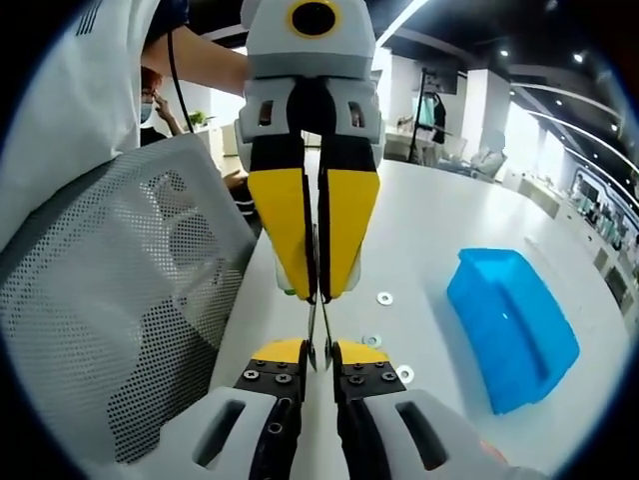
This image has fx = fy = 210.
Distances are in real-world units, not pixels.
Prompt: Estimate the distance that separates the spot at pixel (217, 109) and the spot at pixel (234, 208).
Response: 441.4 cm

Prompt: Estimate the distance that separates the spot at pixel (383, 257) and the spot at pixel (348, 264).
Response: 18.8 cm

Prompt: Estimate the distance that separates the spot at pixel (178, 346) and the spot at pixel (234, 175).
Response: 83.0 cm

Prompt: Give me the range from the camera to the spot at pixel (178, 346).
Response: 13.2 cm

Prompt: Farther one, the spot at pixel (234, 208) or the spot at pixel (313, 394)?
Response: the spot at pixel (234, 208)

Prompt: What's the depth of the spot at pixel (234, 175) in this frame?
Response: 82.2 cm

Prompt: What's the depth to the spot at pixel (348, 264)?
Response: 7.0 cm

